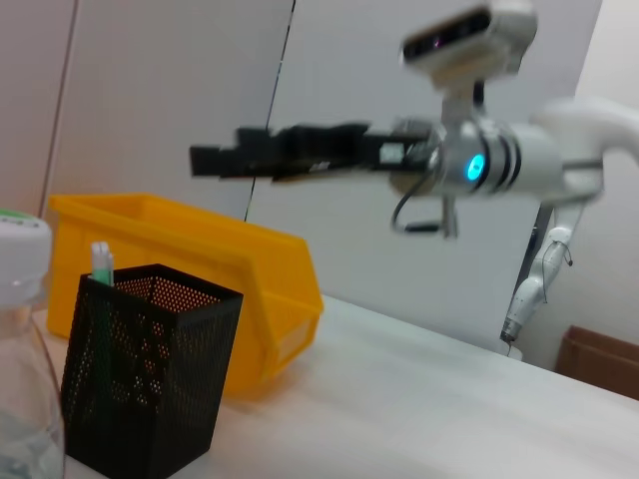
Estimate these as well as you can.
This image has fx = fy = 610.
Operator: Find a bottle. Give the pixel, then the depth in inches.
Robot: (15, 340), 6.3 inches
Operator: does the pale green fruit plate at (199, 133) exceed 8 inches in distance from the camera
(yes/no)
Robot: No pale green fruit plate in view, so I can't say.
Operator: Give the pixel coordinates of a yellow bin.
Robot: (201, 250)
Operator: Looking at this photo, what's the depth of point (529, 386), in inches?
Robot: 27.7 inches
